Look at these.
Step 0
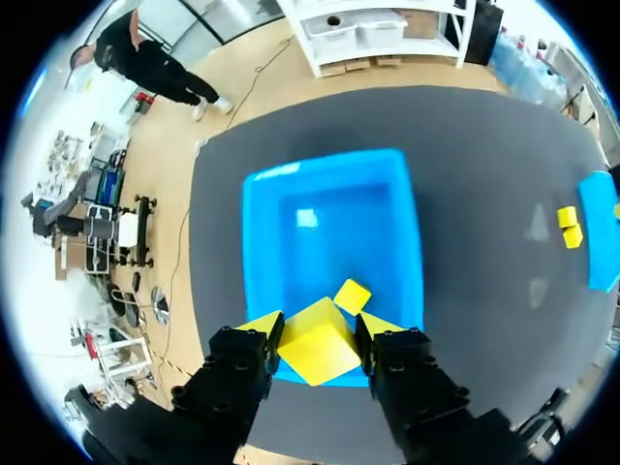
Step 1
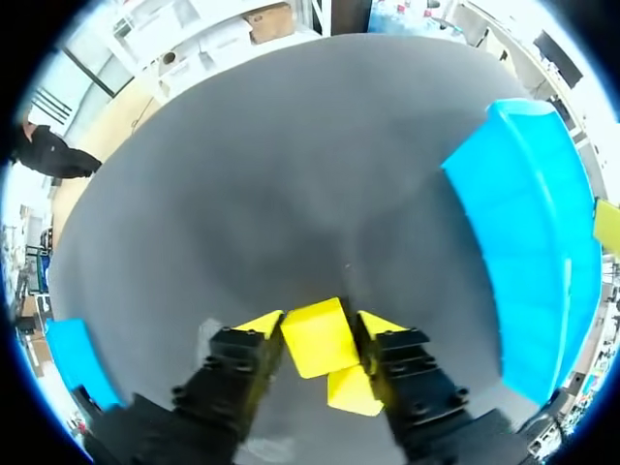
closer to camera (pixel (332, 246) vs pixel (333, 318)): pixel (333, 318)
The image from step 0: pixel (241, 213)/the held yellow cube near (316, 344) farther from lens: pixel (241, 213)
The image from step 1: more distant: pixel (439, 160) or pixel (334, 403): pixel (439, 160)
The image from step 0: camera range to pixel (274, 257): 25 cm
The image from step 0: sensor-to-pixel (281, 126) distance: 29 cm
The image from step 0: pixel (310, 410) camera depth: 23 cm
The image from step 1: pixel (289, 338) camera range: 9 cm
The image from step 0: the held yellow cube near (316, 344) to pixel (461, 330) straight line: 22 cm
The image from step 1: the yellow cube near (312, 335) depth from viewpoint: 9 cm
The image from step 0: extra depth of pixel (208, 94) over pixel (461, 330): 100 cm
